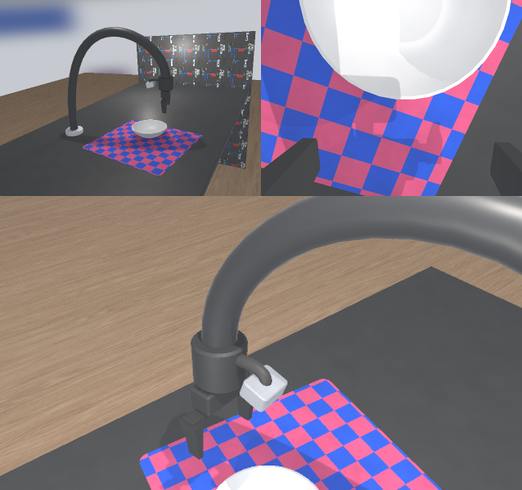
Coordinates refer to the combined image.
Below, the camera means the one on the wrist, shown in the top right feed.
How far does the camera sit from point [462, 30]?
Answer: 22.1 centimetres
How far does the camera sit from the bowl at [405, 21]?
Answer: 22.8 centimetres
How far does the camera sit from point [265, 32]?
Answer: 23.2 centimetres
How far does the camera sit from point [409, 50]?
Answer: 23.5 centimetres
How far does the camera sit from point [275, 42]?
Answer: 23.5 centimetres
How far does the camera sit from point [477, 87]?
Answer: 25.2 centimetres
